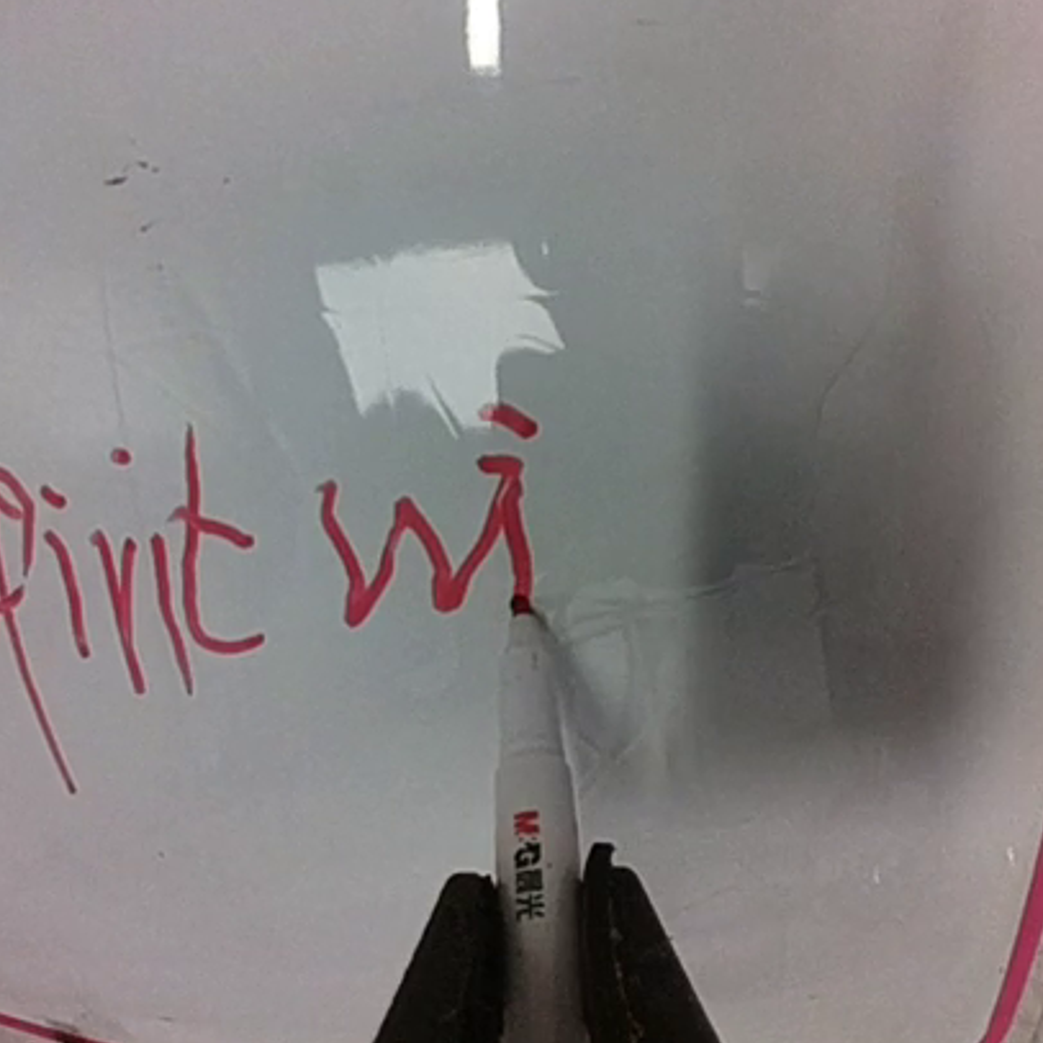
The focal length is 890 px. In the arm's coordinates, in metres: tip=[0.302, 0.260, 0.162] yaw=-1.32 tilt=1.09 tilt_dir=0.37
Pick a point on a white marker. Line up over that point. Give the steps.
White marker: at (545, 1041)
Going straight down, the gripper lands at: (557, 905)
Offset right in the image: about 0.005 m
Offset up in the image: about -0.015 m
Image right, in the arm's axes = (cos(yaw), sin(yaw)) = (cos(-1.32), sin(-1.32)) = (0.248, -0.969)
Image up, in the arm's axes = (-sin(yaw), cos(yaw)) = (0.969, 0.248)
Move = offset right * image right + offset up * image up = 0.005 * (0.248, -0.969) + (-0.015) * (0.969, 0.248) = (-0.013, -0.009) m
Goal = tip + move = (0.302, 0.260) + (-0.013, -0.009) = (0.289, 0.251) m
Length of the move = sqrt((-0.013)^2 + (-0.009)^2) = 0.016 m
Lined up to begin with (within 0.02 m)? 0.016 < 0.02, so yes
